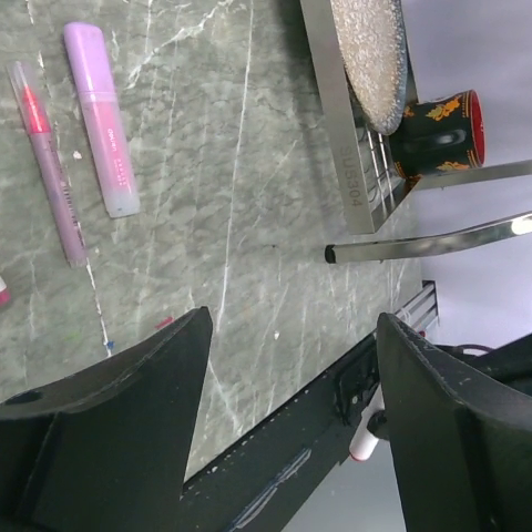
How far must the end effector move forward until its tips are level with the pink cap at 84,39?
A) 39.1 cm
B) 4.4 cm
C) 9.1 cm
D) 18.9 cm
D
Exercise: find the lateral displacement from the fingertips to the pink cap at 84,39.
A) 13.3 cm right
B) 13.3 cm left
B
